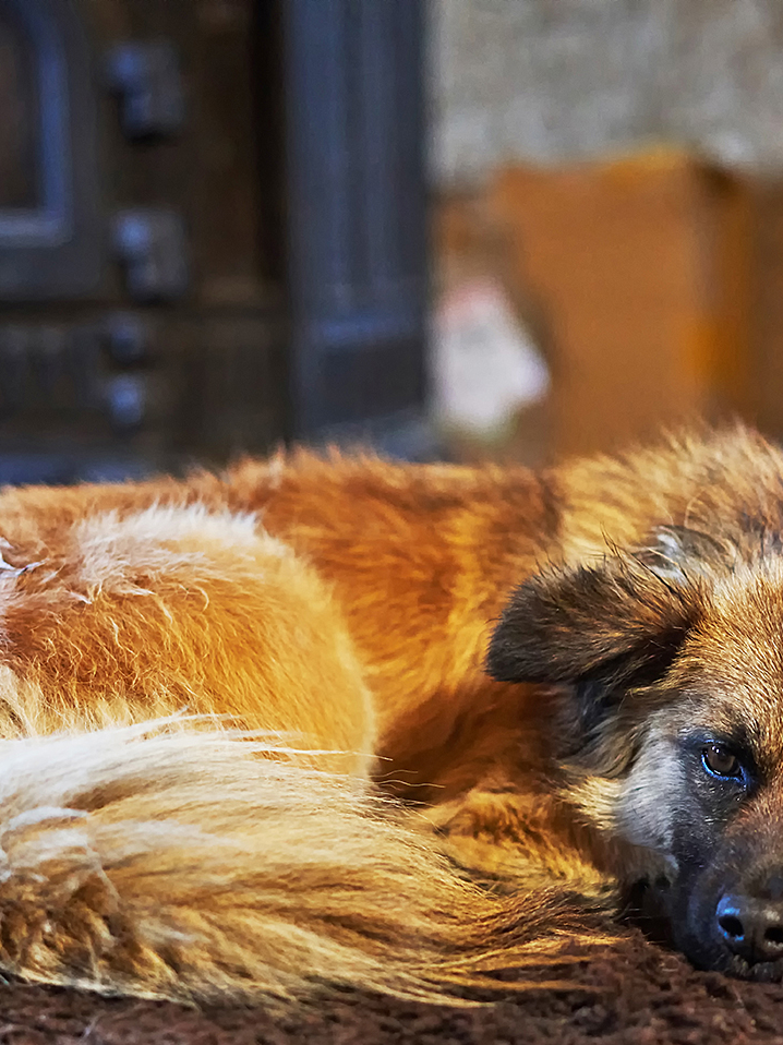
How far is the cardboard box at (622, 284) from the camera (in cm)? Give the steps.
Endpoints: (620, 155), (620, 444)
True size ≈ 22.2 cm
Apparent size = 444 - 155 = 289 px
Focal length ≈ 4190 px
Depth = focal length × true size / apparent size = 4190 × 22.2 / 289 = 321.9 cm
